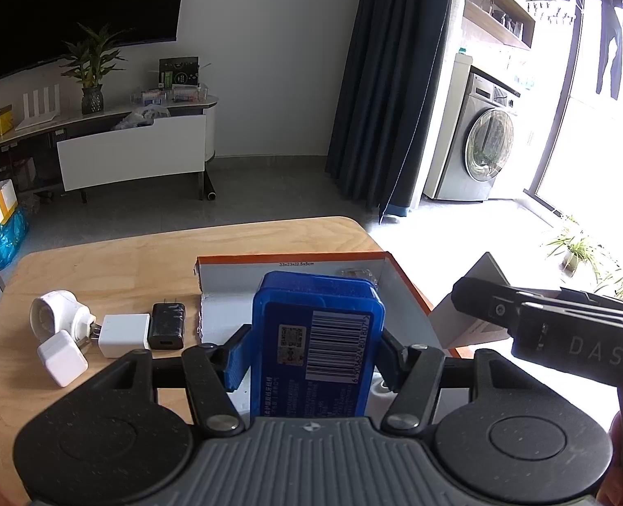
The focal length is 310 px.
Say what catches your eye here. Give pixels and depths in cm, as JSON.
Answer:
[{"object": "wooden table", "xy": [110, 269], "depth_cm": 33.1}, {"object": "TV stand", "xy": [131, 155], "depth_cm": 92.8}, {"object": "orange box", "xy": [405, 277], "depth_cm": 33.0}, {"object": "washing machine", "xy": [479, 134], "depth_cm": 143.1}]

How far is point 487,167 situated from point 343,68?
1034 mm

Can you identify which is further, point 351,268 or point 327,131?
point 327,131

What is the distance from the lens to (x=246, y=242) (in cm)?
42.4

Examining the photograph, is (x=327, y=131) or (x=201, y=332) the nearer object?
(x=201, y=332)

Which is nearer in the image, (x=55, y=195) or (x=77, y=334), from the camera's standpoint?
(x=77, y=334)

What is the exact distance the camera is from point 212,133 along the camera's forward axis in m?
1.186

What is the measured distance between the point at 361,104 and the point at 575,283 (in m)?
1.495

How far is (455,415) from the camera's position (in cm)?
5.8

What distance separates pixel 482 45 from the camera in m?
1.697

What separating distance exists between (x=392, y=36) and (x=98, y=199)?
150.2cm

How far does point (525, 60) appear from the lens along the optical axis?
1.674m

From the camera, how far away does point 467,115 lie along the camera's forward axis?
1.370 meters

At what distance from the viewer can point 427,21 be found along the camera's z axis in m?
0.866

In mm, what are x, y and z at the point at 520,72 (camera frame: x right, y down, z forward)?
(1732, -1528, 1766)

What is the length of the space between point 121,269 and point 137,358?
0.315 m

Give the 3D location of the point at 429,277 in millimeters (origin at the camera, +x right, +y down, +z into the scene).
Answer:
(440, 89, 1079)

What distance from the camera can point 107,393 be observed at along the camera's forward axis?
0.061m
